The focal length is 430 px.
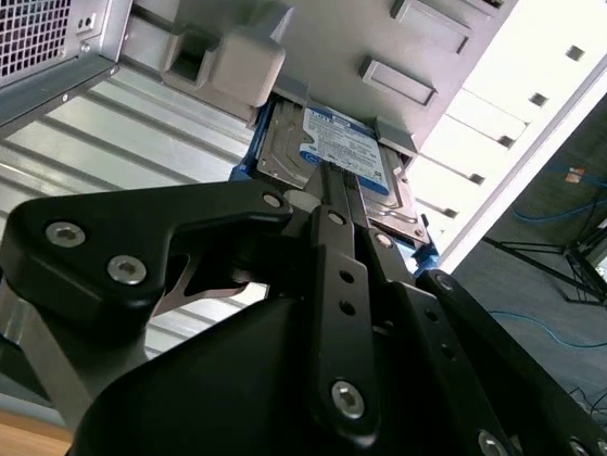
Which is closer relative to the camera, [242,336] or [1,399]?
[242,336]

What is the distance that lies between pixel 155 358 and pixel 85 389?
11 mm

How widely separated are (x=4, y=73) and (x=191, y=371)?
233 mm

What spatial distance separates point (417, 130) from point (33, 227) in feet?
1.050

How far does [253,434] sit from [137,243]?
40mm

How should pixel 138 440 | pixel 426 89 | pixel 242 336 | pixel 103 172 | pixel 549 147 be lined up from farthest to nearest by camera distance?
1. pixel 103 172
2. pixel 549 147
3. pixel 426 89
4. pixel 242 336
5. pixel 138 440

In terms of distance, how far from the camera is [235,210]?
0.103m

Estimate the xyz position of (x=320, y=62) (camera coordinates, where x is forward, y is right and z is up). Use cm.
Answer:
(32.1, 1.3, 12.5)

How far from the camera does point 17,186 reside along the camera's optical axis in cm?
40.1

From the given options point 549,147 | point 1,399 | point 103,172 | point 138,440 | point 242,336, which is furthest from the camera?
point 1,399

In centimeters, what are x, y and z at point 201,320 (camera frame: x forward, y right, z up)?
(48.5, -11.5, -10.4)

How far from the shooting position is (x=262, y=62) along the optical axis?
0.629 ft

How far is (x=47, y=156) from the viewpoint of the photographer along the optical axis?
38.3 centimetres

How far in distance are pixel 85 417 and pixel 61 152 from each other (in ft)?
1.266

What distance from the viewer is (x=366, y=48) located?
31.4 centimetres

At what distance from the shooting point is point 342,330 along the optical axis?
3.07 inches

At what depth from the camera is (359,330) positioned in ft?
0.263

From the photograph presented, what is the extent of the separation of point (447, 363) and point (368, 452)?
2.6cm

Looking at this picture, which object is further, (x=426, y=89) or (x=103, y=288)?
(x=426, y=89)

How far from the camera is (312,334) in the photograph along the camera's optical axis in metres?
0.075

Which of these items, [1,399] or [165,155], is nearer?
[165,155]

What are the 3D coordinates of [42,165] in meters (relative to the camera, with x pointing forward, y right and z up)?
(0.388, -0.239, 0.057)

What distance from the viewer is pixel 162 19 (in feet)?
1.037
